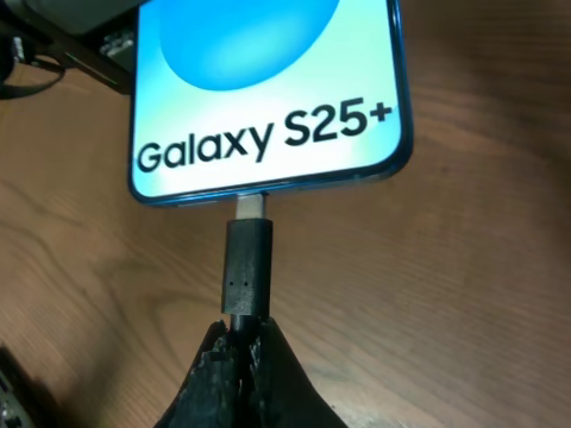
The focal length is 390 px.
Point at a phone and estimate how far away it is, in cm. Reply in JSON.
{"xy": [271, 96], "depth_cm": 9.2}
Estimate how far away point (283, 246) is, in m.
0.33
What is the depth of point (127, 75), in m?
0.15
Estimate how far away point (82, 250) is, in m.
0.49
